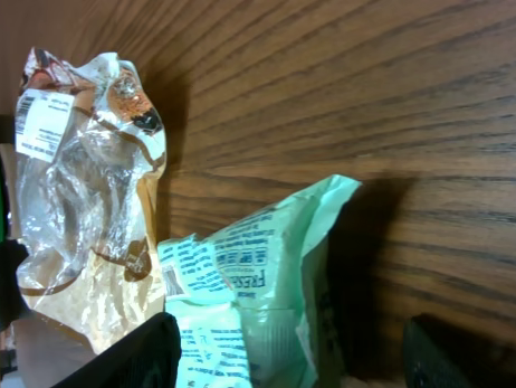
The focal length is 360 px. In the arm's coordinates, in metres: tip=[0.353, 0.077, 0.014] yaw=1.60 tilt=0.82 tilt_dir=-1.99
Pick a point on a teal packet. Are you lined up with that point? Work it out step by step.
Teal packet: pixel (245, 275)
Where the gripper would land if it went straight down: (292, 332)
Error right in the image ≈ -0.007 m
Error up in the image ≈ 0.016 m
Image right, in the arm's axes = (cos(yaw), sin(yaw)) = (cos(1.60), sin(1.60)) = (-0.029, 1.000)
Image up, in the arm's axes = (-sin(yaw), cos(yaw)) = (-1.000, -0.029)
Move = error right · image right + error up · image up = -0.007 · (-0.029, 1.000) + 0.016 · (-1.000, -0.029) = (-0.016, -0.007) m
Target = tip + move = (0.353, 0.077) + (-0.016, -0.007) = (0.337, 0.070) m
Distance to move = √((-0.016)² + (-0.007)²) = 0.017 m
Lined up (within 0.02 m)? 0.017 < 0.02, so yes
